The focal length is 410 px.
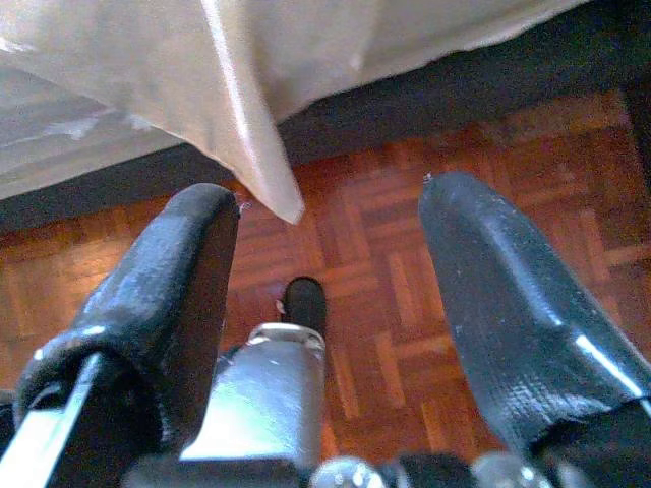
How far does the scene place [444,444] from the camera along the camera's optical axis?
665 mm

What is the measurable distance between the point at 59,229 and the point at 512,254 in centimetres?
77.1

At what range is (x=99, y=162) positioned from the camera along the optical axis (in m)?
0.426

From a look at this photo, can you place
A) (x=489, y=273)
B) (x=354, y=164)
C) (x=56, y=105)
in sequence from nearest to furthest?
(x=489, y=273)
(x=56, y=105)
(x=354, y=164)

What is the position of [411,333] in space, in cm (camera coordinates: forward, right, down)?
(66.8, 14.8, 15.4)

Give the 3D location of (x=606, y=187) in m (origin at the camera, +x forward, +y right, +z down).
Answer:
(0.664, 0.471, -0.086)

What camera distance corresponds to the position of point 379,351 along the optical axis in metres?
0.671

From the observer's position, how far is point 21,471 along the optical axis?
4.8 centimetres

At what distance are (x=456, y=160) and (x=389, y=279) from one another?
0.223 m

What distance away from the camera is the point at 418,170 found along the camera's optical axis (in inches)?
26.13

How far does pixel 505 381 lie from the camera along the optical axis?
0.065 metres

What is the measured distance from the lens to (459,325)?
0.263ft

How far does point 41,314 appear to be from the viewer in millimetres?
683

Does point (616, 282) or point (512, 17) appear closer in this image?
point (512, 17)

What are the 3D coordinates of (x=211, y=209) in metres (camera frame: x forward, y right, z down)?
(0.079, -0.021, -0.006)

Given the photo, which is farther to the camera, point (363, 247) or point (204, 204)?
point (363, 247)

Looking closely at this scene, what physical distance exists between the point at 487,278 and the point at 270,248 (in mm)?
609

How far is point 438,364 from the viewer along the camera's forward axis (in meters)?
0.667

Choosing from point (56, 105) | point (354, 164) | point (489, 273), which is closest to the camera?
point (489, 273)

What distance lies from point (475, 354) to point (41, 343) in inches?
31.71

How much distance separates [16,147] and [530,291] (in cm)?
42.4

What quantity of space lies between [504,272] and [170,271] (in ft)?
0.169

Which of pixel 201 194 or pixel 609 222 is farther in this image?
pixel 609 222
